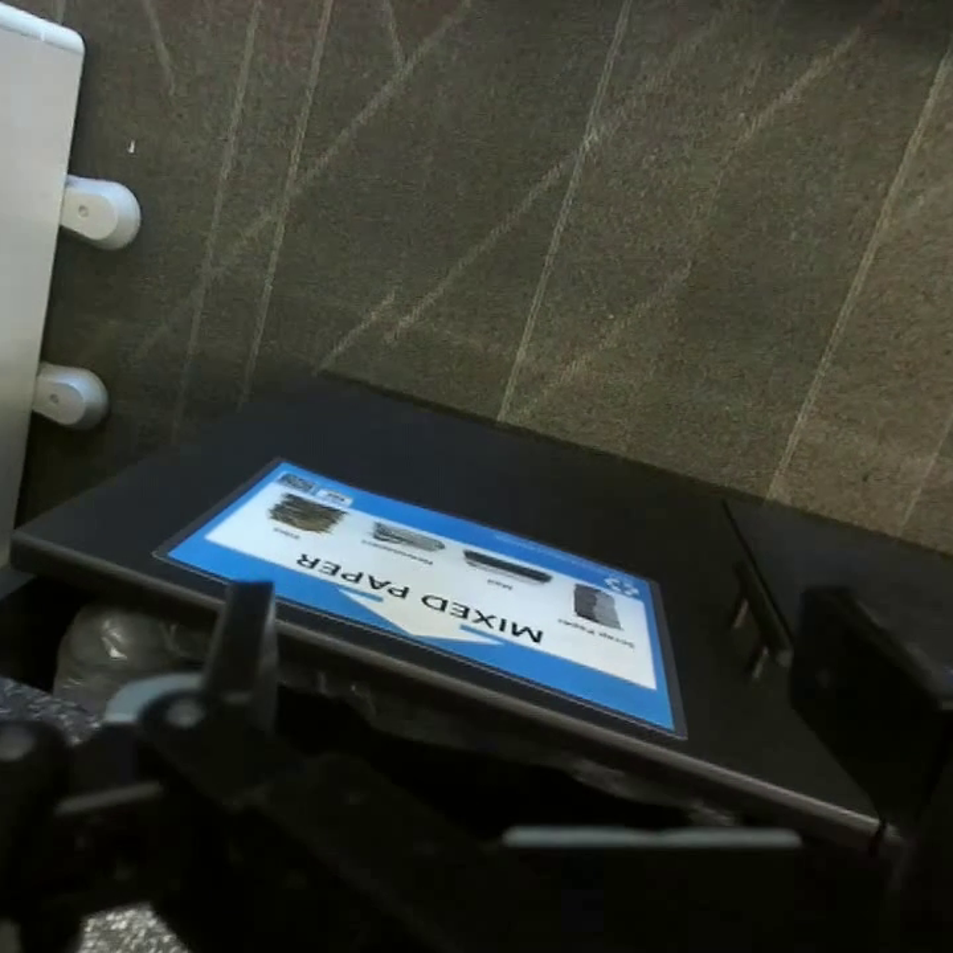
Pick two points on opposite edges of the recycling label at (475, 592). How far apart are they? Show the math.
Actual size ≈ 28.5 cm
Edges: (224, 507), (669, 659)
Size in the image = √((669 - 224)² + (659 - 507)²) = 470 px
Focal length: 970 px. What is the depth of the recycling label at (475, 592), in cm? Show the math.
Depth = focal length · actual size / size in the image = 970 · 28.5 / 470 = 58.8 cm
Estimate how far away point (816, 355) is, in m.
1.028
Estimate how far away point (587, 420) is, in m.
1.098
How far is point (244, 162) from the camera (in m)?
1.116
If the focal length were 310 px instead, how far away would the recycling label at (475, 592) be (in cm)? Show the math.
Depth = focal length · actual size / size in the image = 310 · 28.5 / 470 = 18.8 cm
